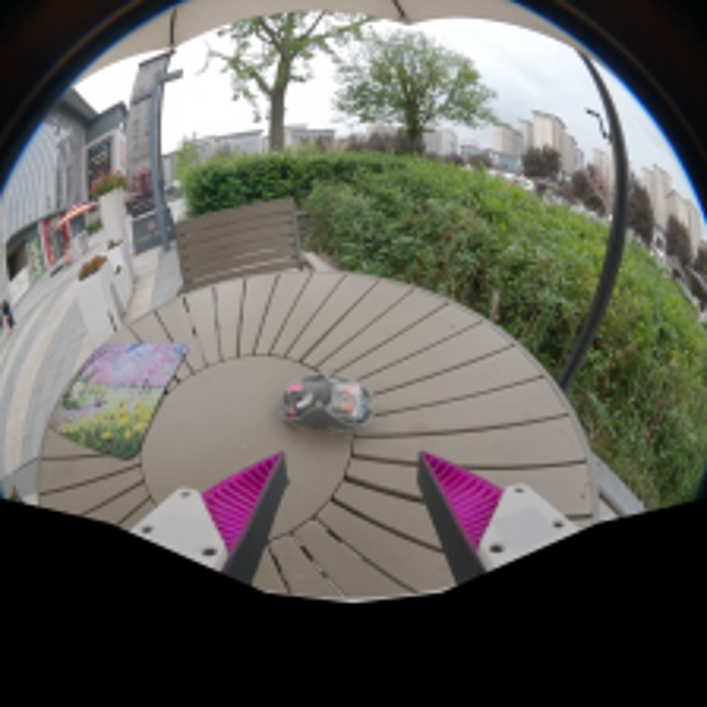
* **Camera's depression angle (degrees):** 40
